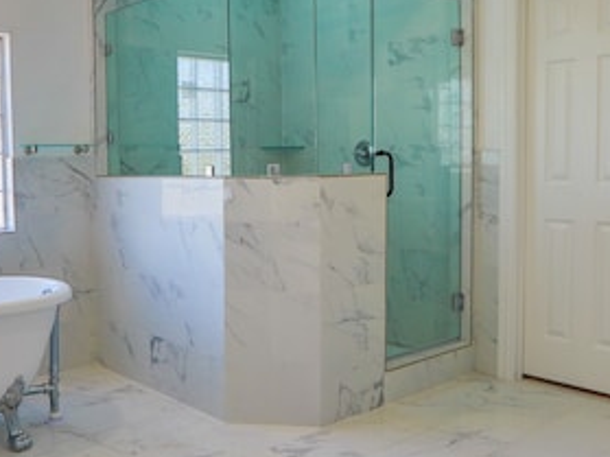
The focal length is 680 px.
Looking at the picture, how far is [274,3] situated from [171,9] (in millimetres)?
583

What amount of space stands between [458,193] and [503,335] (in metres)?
0.75

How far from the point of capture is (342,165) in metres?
3.06

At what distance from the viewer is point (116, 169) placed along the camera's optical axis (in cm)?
358

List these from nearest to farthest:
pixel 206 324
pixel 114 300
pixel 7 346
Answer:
pixel 7 346 < pixel 206 324 < pixel 114 300

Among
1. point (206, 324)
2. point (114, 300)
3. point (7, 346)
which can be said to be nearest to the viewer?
point (7, 346)

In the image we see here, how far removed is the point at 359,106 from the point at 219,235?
953mm

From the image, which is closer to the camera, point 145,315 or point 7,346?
point 7,346

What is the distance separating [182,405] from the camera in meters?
3.09

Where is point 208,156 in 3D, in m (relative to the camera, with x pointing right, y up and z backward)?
(-0.45, 0.33, -3.07)

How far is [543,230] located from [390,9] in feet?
4.28

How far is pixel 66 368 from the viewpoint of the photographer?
3542 millimetres

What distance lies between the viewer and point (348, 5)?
3.20 metres

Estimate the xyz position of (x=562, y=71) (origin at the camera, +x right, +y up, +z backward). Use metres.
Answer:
(1.18, 0.74, -3.34)

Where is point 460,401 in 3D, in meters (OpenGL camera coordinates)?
(0.69, -0.79, -3.26)

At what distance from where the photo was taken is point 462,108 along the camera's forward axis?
3597 mm

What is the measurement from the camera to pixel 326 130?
313 cm

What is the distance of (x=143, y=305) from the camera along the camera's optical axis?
3339mm

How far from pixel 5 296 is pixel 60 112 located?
1.14 metres

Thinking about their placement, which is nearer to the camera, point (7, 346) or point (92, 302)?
point (7, 346)

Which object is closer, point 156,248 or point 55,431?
point 55,431

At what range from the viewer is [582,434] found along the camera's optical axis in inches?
115

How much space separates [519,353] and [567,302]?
1.15ft
